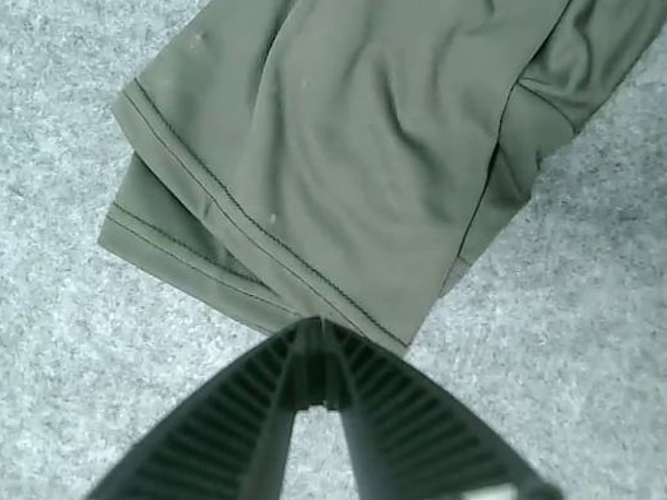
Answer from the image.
depth reading for the olive shirt at <372, 122> ... 226 mm.
the olive shirt at <372, 122>–point <591, 452> distance ... 158 mm.
lens-to-point <105, 93> distance ... 258 mm.
point <465, 279> depth ... 232 mm.
3D distance between point <105, 93> and point <56, 403> ... 144 mm.
sensor-to-point <309, 460> distance ... 251 mm.
farther of point <647, 491> and point <71, 472> ... Point <71, 472>.
nearest to cam (point <56, 403>|point <591, 452>) ... Point <591, 452>.
